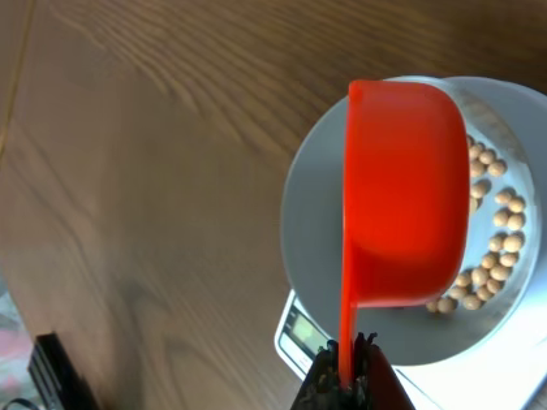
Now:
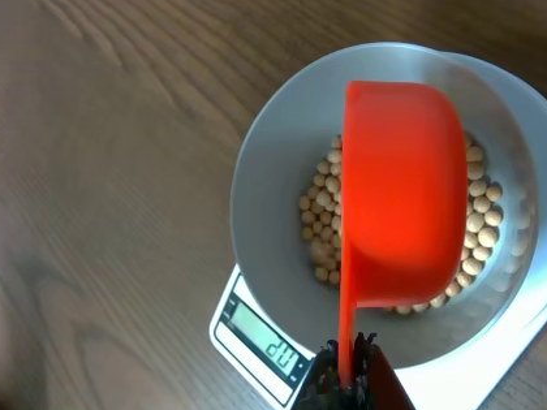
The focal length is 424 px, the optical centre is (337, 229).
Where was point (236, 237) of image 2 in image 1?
[286, 253]
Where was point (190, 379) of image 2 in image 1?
[261, 387]
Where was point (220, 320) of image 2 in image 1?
[283, 331]
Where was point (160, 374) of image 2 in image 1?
[235, 382]
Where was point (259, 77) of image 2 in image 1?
[312, 112]
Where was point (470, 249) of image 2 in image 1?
[496, 255]
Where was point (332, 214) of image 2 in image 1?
hidden
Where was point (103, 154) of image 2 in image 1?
[185, 189]
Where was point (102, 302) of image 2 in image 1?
[186, 318]
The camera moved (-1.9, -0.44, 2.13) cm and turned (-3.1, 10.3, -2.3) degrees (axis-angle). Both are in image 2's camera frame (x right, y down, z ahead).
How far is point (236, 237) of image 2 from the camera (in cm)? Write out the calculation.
Match in image 1: (286, 253)
Lens distortion: small
With the camera's turn undone = (286, 253) rotated by (3.1, -10.3, 2.3) degrees = (206, 227)
Shift in x = 206 - 236 = -30 px
Pixels from centre = 206 - 337 = -131 px
Depth = (focal length · move right - pixels from centre · move ahead) / shift = (424 · (-1.9) - (-131) · 2.13) / (-30) = (-805.6 - (-279.03)) / (-30) = -526.57 / (-30) = 17.6 cm
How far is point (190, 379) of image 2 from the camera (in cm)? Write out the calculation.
Match in image 1: (261, 387)
Lens distortion: small
With the camera's turn undone = (261, 387) rotated by (3.1, -10.3, 2.3) degrees = (175, 364)
Shift in x = 175 - 190 = -15 px
Pixels from centre = 175 - 337 = -162 px
Depth = (focal length · move right - pixels from centre · move ahead) / shift = (424 · (-1.9) - (-162) · 2.13) / (-15) = (-805.6 - (-345.06)) / (-15) = -460.54 / (-15) = 30.7 cm
